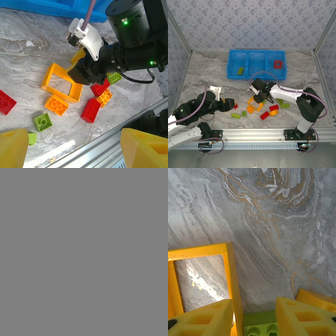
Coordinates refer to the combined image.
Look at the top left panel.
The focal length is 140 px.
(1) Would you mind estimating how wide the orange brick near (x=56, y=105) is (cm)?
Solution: 5 cm
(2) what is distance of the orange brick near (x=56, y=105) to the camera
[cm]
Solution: 32 cm
